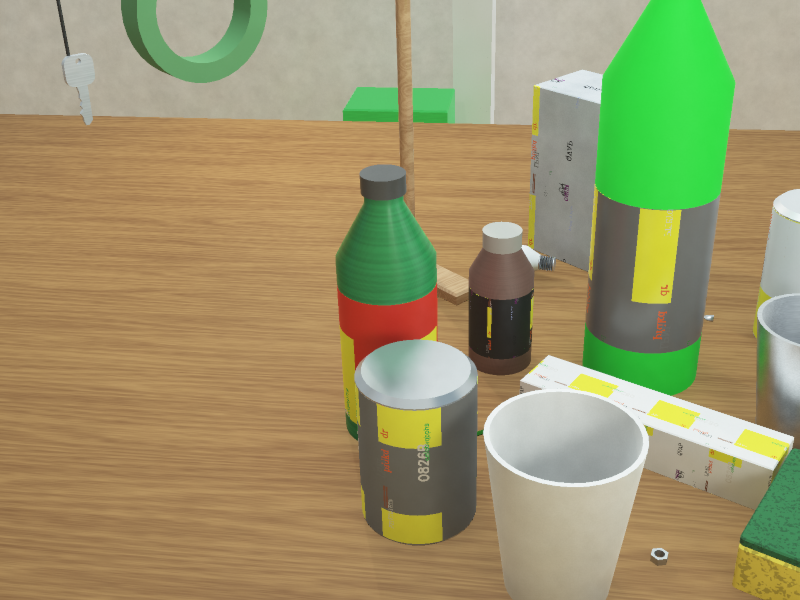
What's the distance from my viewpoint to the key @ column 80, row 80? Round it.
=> 27 inches.
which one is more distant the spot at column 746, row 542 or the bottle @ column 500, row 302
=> The bottle @ column 500, row 302.
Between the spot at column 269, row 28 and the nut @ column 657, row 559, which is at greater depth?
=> The spot at column 269, row 28.
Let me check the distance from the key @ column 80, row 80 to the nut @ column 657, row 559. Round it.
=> 19 inches.
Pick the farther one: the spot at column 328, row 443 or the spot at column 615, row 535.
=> The spot at column 328, row 443.
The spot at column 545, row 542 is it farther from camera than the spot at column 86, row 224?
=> No.
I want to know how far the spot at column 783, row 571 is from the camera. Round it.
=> 22 inches.
